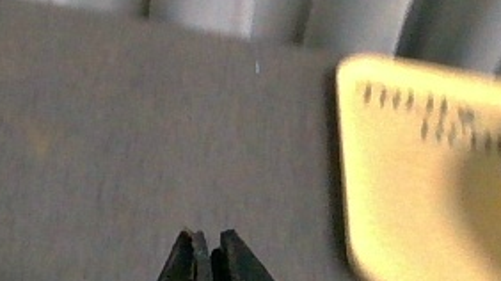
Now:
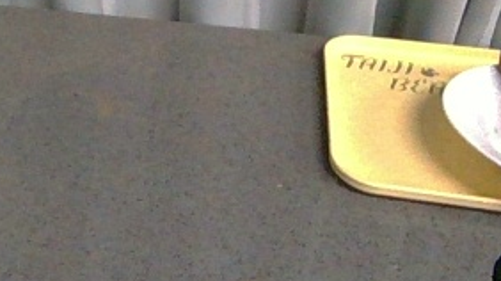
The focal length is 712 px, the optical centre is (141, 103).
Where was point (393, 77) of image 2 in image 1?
[423, 120]
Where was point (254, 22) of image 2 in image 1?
[246, 23]
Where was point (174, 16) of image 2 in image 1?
[144, 8]
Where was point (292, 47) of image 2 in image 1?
[293, 65]
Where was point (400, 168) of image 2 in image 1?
[441, 267]
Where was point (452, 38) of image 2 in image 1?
[493, 67]
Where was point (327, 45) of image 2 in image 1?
[340, 67]
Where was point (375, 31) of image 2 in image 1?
[398, 47]
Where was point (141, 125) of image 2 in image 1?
[86, 173]
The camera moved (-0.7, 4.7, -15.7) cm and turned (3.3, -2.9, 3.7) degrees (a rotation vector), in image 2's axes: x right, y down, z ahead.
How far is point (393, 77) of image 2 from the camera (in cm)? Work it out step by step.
Match in image 1: (423, 120)
Lens distortion: small
Without the rotation = (423, 120) rotated by (-3.3, 2.9, -3.7) degrees = (468, 142)
Disparity in x = 468 - 393 = 75 px
Pixels from centre = 468 - 141 = 327 px
Depth = (focal length * move right - pixels from centre * move ahead) / disparity = (712 * (-0.7) - 327 * (-15.7)) / 75 = (-498.4 - (-5133.9)) / 75 = 4635.5 / 75 = 61.8 cm
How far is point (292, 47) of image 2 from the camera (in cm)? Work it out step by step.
Match in image 1: (293, 65)
Lens distortion: small
Without the rotation = (293, 65) rotated by (-3.3, 2.9, -3.7) degrees = (329, 95)
Disparity in y = 95 - 47 = 48 px
Pixels from centre = 95 - 103 = -8 px
Depth = (focal length * move down - pixels from centre * move ahead) / disparity = (712 * 4.7 - (-8) * (-15.7)) / 48 = (3346.4 - 125.6) / 48 = 3220.8 / 48 = 67.1 cm
